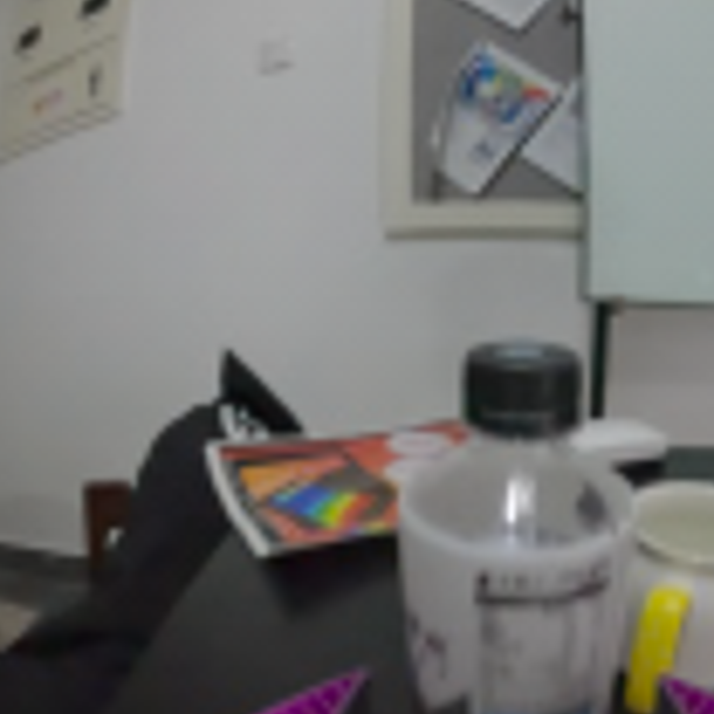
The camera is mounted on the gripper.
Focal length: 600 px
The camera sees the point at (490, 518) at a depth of five inches.
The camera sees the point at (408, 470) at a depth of twenty-one inches.
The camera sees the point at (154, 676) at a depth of twelve inches.
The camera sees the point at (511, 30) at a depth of forty-four inches.
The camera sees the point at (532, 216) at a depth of forty-seven inches.
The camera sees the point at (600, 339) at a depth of thirty-six inches.
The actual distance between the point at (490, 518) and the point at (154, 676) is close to ten inches.
